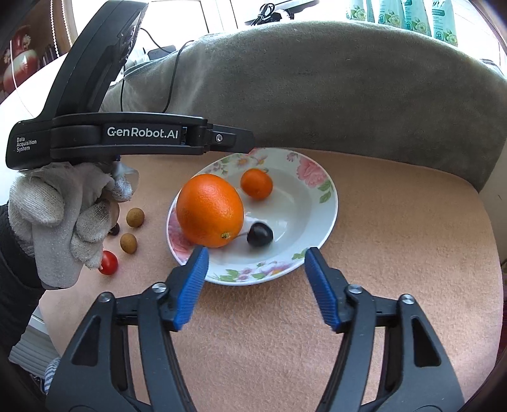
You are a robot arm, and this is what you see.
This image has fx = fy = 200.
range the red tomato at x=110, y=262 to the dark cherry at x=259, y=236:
7.7 inches
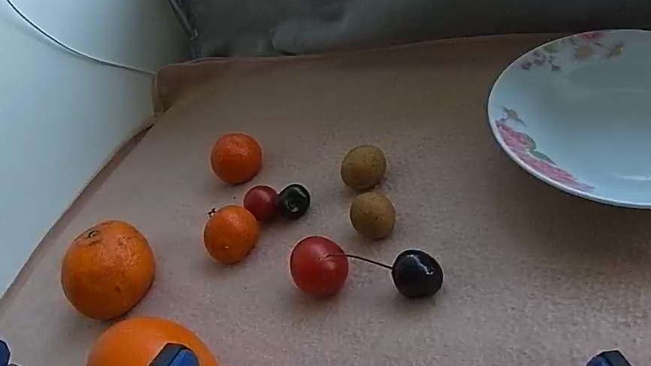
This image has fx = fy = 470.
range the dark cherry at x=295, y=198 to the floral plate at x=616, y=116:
8.4 inches
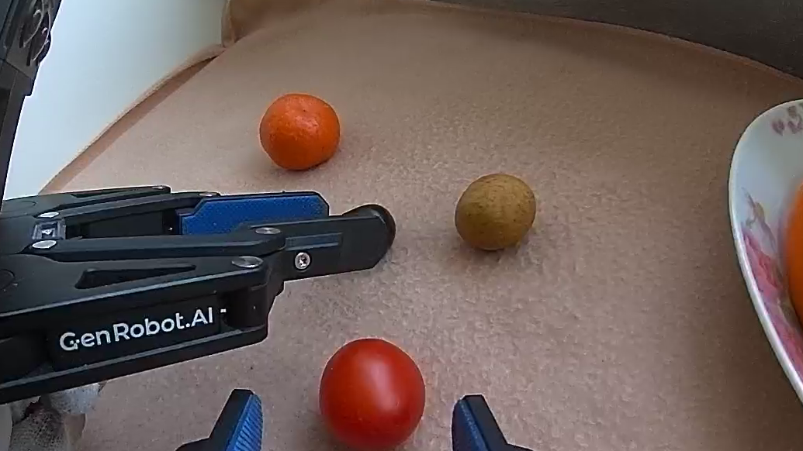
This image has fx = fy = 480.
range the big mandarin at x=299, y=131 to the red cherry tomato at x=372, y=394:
5.7 inches
